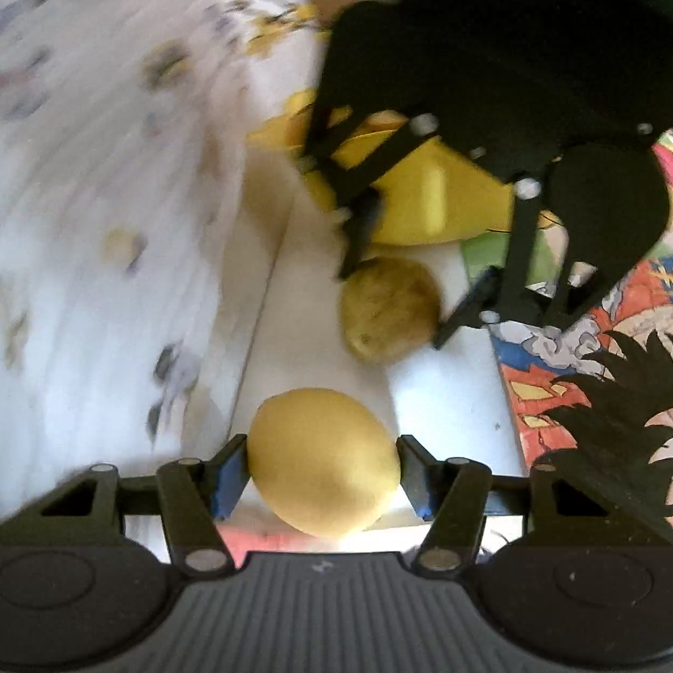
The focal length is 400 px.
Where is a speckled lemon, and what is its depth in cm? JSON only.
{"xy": [324, 463], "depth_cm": 12.2}
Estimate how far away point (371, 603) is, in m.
0.048
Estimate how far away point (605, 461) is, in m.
0.131
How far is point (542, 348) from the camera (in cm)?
17.9
